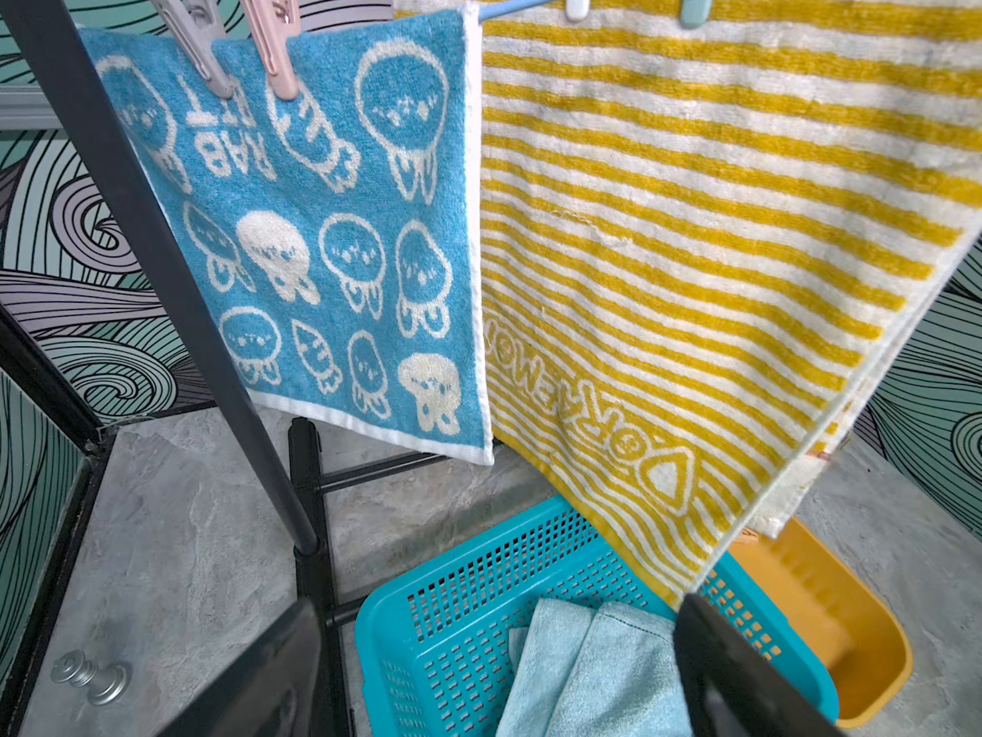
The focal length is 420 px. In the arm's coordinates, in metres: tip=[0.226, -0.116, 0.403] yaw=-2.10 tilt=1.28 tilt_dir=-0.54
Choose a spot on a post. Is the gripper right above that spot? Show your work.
Post: at (161, 251)
Where the gripper would land: below the image
Offset right in the image ~ -0.190 m
Offset up in the image ~ 0.182 m
Image right, in the arm's axes = (cos(yaw), sin(yaw)) = (cos(-2.10), sin(-2.10)) = (-0.505, -0.863)
Image up, in the arm's axes = (-sin(yaw), cos(yaw)) = (0.863, -0.505)
Move = offset right * image right + offset up * image up = -0.190 * (-0.505, -0.863) + 0.182 * (0.863, -0.505) = (0.253, 0.072) m
Goal = tip + move = (0.226, -0.116) + (0.253, 0.072) = (0.479, -0.044) m
Length of the move = sqrt(0.253**2 + 0.072**2) = 0.263 m
Lined up (within 0.02 m)? 0.263 >= 0.02, so no
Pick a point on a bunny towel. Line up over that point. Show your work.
Bunny towel: at (328, 219)
Where the gripper would land: below the image
Offset right in the image ~ -0.101 m
Offset up in the image ~ 0.208 m
Image right, in the arm's axes = (cos(yaw), sin(yaw)) = (cos(-2.10), sin(-2.10)) = (-0.505, -0.863)
Image up, in the arm's axes = (-sin(yaw), cos(yaw)) = (0.863, -0.505)
Move = offset right * image right + offset up * image up = -0.101 * (-0.505, -0.863) + 0.208 * (0.863, -0.505) = (0.231, -0.018) m
Goal = tip + move = (0.226, -0.116) + (0.231, -0.018) = (0.457, -0.134) m
Length of the move = sqrt(0.231**2 + (-0.018)**2) = 0.232 m
Lined up to begin with (within 0.02 m)? 0.232 >= 0.02, so no
